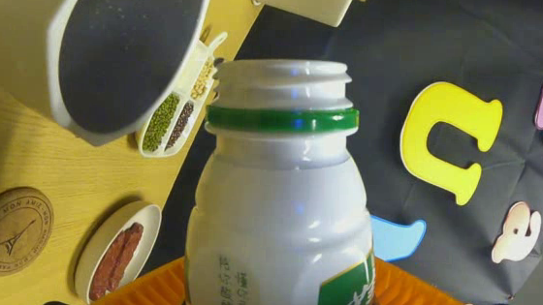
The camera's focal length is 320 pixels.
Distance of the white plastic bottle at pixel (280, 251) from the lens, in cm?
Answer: About 7.2 centimetres
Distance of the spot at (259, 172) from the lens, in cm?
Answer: About 7.6 centimetres
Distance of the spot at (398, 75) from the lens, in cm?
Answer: About 74.6 centimetres
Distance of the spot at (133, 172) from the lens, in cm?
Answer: About 44.3 centimetres
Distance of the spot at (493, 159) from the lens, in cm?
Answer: About 78.7 centimetres
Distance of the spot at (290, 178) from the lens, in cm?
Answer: About 7.5 centimetres
